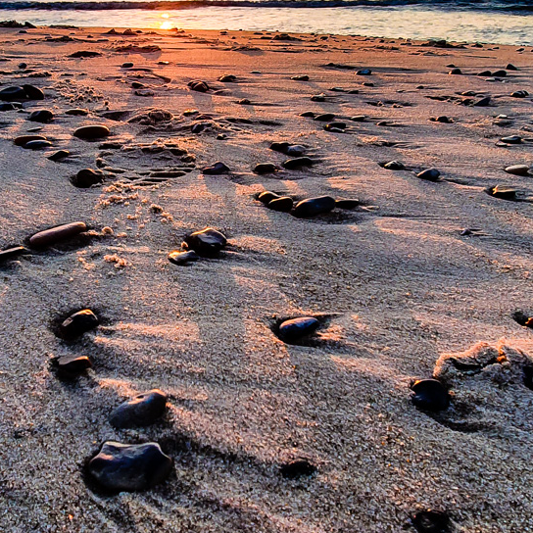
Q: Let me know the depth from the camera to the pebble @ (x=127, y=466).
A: 38.3 centimeters
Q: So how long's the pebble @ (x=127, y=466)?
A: 4.5 centimeters
